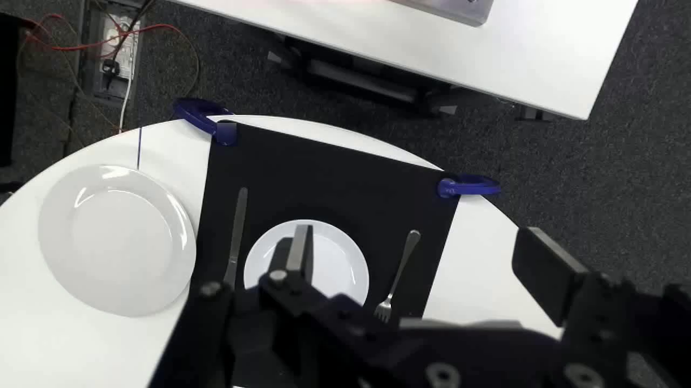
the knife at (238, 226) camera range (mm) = 566
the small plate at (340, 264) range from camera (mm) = 565
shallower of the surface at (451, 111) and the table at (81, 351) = table at (81, 351)
